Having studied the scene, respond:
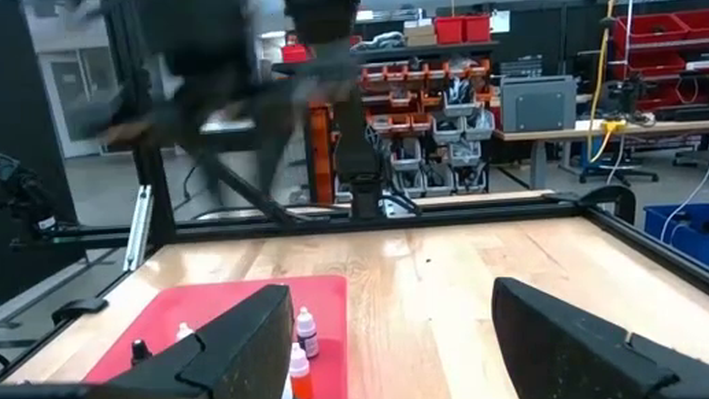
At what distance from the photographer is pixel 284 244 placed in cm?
73.9

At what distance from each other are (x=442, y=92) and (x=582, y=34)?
1734 millimetres

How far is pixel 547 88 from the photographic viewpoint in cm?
209.5

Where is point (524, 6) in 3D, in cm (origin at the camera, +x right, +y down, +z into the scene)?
(138.7, -157.5, 368.5)

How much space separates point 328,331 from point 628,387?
0.414m

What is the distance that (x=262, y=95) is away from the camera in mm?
273

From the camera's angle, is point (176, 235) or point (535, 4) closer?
point (176, 235)

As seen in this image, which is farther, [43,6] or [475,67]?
[43,6]

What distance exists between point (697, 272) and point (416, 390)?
0.386m

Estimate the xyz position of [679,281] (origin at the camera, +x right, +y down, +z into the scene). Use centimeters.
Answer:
(37.7, 9.6, 51.0)

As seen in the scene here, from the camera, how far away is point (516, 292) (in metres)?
0.093

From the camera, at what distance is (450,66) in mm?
2830

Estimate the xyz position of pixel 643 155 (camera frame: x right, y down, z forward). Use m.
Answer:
(2.639, -0.397, 4.062)

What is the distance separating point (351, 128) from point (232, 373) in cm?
62.1

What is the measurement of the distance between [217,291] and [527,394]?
1.804ft

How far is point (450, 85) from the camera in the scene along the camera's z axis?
282.0 centimetres

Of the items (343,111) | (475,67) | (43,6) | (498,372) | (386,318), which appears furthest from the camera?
(43,6)

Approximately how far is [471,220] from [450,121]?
85.36 inches

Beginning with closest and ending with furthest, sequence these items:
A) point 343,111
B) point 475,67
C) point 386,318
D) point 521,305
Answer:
point 521,305, point 386,318, point 343,111, point 475,67

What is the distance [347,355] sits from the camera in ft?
1.341

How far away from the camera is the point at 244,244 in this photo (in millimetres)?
760

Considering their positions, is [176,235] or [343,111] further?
[176,235]

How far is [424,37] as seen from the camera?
2.860 metres
